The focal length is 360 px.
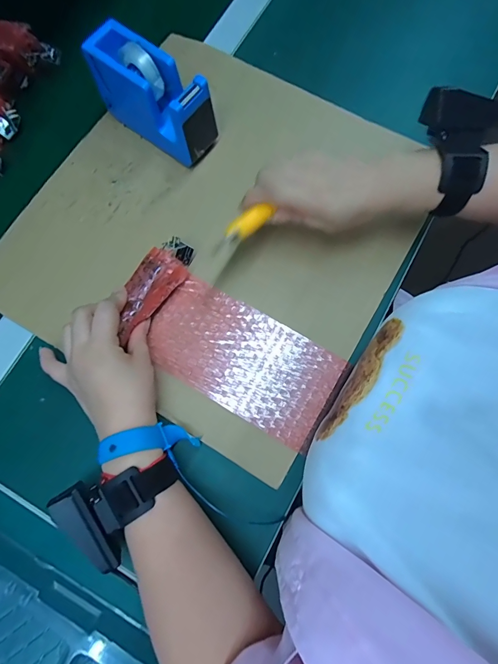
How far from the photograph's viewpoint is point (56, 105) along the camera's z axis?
0.45 m

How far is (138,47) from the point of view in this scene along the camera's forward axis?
0.34 m

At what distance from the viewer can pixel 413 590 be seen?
5.99 inches

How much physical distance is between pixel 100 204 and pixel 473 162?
0.36 m

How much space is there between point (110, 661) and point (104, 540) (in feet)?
0.30

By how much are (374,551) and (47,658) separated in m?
0.30

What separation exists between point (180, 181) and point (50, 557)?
1.280ft

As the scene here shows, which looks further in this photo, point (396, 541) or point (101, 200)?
point (101, 200)

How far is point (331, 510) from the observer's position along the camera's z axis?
20.0cm

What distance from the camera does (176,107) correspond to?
0.32 m

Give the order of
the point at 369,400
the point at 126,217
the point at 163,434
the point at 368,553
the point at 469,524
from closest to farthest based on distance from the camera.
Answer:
the point at 469,524 < the point at 368,553 < the point at 369,400 < the point at 163,434 < the point at 126,217

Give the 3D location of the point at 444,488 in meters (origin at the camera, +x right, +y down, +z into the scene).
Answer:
(0.091, 0.073, 0.167)

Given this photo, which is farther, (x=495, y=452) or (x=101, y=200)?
(x=101, y=200)

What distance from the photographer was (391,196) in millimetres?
315

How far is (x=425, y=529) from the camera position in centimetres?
16.3

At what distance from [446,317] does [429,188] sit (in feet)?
0.50

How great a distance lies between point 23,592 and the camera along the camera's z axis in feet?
0.95

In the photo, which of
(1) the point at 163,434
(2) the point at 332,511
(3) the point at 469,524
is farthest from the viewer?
(1) the point at 163,434

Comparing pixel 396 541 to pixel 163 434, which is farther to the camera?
pixel 163 434

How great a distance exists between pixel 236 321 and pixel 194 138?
19.1cm

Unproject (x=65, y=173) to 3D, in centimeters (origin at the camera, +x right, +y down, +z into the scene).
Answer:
(-20.8, -17.9, 40.5)

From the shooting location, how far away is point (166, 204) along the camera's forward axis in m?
0.39

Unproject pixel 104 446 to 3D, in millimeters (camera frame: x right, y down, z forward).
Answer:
(-117, 92, 289)
